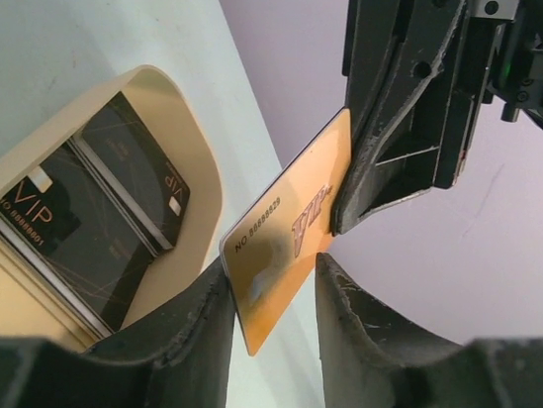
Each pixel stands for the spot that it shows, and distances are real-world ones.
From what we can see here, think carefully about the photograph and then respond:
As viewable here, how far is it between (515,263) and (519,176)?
0.155m

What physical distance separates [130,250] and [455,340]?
72.9cm

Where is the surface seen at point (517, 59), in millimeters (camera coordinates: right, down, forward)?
(152, -89, 259)

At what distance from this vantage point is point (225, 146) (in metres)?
0.432

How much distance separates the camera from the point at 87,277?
0.191m

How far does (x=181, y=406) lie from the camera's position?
0.063 metres

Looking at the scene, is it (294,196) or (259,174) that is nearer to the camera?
(294,196)

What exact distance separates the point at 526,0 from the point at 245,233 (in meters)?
0.237

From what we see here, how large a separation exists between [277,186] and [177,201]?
14.9 cm

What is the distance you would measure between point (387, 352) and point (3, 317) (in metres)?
0.156

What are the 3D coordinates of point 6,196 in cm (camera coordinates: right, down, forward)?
(-10.1, -0.3, 16.3)

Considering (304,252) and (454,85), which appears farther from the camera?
(454,85)

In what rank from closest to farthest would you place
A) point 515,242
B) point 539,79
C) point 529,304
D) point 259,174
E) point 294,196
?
point 294,196 < point 539,79 < point 259,174 < point 515,242 < point 529,304

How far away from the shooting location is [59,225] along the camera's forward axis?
184 mm

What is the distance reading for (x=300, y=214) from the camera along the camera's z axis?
15.2 cm

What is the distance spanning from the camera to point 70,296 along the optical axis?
0.181m

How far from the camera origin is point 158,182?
0.256 metres

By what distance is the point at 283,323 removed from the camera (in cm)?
45.7

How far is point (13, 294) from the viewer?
167 mm

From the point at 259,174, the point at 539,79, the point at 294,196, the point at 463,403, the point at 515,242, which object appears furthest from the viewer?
the point at 515,242

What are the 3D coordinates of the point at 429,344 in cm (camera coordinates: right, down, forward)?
(2.6, 2.3, 6.8)

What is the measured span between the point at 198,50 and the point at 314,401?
0.409 m
